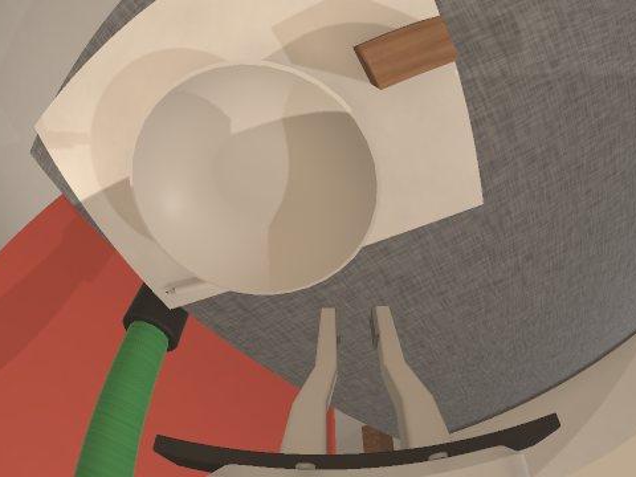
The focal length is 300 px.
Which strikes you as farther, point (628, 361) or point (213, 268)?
point (628, 361)

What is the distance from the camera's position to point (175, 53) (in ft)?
0.612

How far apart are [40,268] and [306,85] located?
1.988ft

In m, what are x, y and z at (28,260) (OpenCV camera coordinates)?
(-0.563, 0.042, 0.382)

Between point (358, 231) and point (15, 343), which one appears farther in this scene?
point (15, 343)

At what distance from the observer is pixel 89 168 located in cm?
24.0

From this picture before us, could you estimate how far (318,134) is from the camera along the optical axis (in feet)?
0.717

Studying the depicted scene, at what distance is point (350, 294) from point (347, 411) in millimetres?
361

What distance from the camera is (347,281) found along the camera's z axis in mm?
326

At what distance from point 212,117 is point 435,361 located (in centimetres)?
46.1

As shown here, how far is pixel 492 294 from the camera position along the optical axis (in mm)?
344

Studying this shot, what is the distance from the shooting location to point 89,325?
0.457 m

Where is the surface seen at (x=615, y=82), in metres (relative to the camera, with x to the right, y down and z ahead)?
(0.320, -0.169, 0.172)

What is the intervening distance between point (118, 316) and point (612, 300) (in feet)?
3.394

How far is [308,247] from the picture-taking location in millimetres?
268

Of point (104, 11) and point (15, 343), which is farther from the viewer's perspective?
point (104, 11)

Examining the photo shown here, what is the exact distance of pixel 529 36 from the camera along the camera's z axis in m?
0.168
